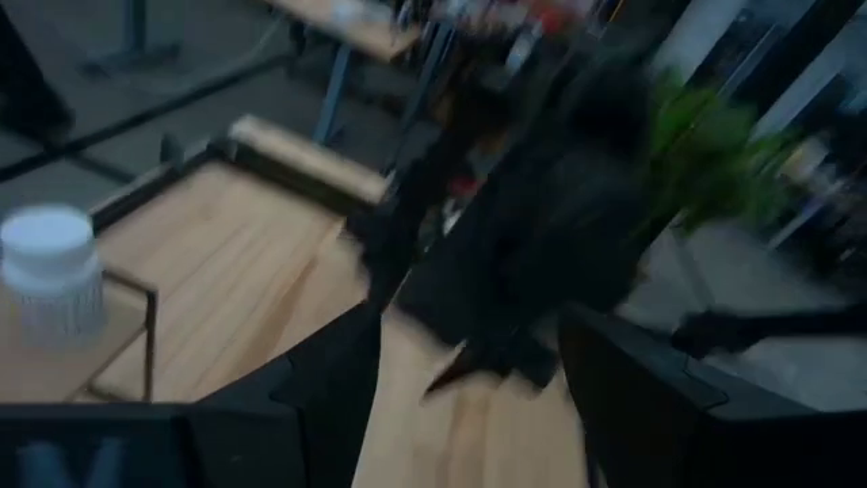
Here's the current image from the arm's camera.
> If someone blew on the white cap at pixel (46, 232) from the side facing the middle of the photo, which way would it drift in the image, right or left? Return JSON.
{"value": "left"}
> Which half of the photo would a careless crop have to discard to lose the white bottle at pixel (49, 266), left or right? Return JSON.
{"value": "left"}
